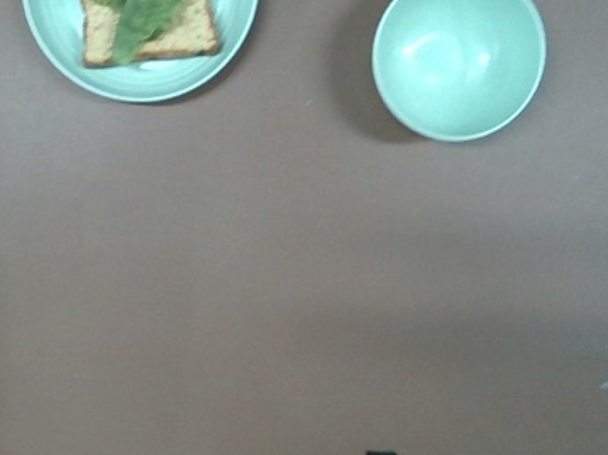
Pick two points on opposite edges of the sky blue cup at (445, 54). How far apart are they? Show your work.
Actual size ≈ 13.4 cm
Opposite edges: (373, 54), (546, 54)
Size in the image = 546 - 373 = 173 px
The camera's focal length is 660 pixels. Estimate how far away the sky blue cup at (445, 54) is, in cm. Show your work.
Depth = focal length × actual size / size in the image = 660 × 13.4 / 173 = 51.1 cm
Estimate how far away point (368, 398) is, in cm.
60.9
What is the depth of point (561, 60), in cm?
56.7
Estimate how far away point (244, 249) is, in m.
0.594
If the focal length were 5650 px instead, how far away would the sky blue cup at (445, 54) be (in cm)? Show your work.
Depth = focal length × actual size / size in the image = 5650 × 13.4 / 173 = 437.6 cm
